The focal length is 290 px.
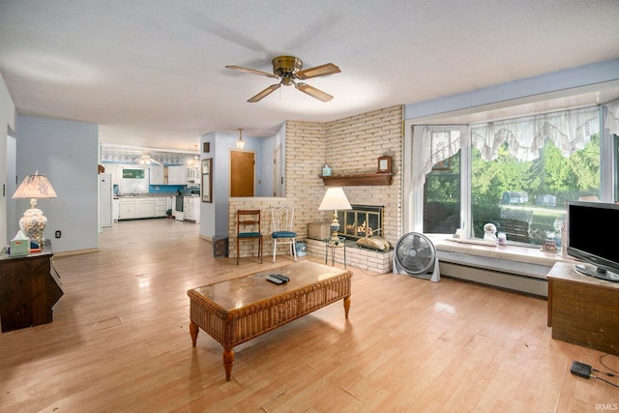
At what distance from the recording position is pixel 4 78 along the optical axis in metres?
3.30

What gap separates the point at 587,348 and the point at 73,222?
739cm

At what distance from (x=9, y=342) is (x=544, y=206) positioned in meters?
5.70

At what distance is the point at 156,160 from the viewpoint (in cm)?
1148

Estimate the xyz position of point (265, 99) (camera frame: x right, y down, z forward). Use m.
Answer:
(-0.64, -1.56, 4.15)

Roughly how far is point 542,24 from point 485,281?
283 cm

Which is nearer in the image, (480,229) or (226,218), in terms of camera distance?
(480,229)

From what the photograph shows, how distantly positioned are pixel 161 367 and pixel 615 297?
3393 mm

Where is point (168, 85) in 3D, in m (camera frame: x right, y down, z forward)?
(-1.72, -1.48, 3.51)

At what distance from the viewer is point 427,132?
4.26m

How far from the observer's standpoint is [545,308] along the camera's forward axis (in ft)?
9.86

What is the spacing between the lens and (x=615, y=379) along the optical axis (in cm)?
188

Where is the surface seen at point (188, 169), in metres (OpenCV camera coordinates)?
(-4.70, -1.42, 11.09)

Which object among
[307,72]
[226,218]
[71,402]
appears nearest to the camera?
[71,402]

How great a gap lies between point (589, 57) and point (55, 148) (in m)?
7.73

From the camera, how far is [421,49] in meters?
2.62

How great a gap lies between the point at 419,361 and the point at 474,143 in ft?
10.7

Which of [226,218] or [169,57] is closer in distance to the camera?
[169,57]

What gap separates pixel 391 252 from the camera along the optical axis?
435 cm

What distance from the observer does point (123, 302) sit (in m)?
3.14

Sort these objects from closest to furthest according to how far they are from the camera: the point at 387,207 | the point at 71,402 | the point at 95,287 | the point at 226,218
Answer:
the point at 71,402 < the point at 95,287 < the point at 387,207 < the point at 226,218

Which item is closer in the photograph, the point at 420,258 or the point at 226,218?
the point at 420,258

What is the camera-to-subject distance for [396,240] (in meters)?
4.46
